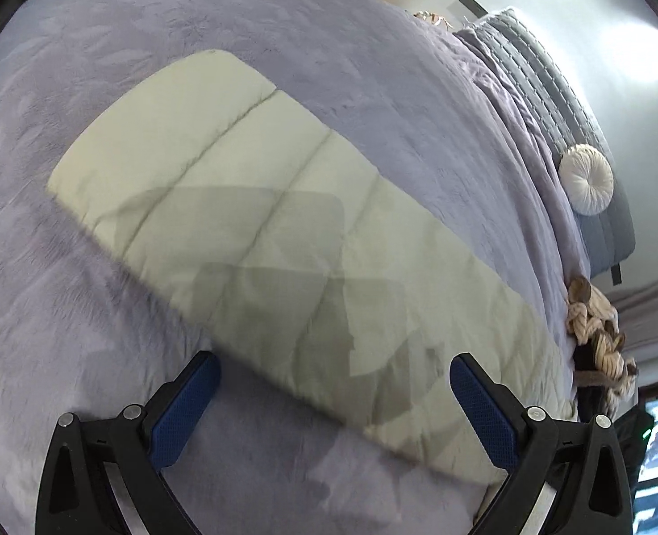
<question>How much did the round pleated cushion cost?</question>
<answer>Can't tell from the photo.</answer>
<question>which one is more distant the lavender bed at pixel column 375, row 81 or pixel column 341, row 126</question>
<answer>Comparing the lavender bed at pixel column 375, row 81 with pixel column 341, row 126, the object at greater depth is the lavender bed at pixel column 375, row 81.</answer>
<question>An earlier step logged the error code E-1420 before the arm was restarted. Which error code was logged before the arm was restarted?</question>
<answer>E-1420</answer>
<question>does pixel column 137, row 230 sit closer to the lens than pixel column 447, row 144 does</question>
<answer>yes</answer>
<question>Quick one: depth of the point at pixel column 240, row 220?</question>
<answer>From where the picture was taken, the point at pixel column 240, row 220 is about 9.8 cm away.</answer>
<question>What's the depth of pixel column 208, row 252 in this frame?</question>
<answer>The camera sees pixel column 208, row 252 at a depth of 8.9 cm.</answer>
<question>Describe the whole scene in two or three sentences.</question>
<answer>A pale, quilted piece of fabric lies across a soft purple-grey cover, with shadows falling over it. Two black gripper fingers with dark blue pads reach in from the bottom of the view. In the background are a grey quilted surface, a round cream cushion and a bunched-up tan and brown item.</answer>
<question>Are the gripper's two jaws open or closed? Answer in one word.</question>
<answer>Open</answer>
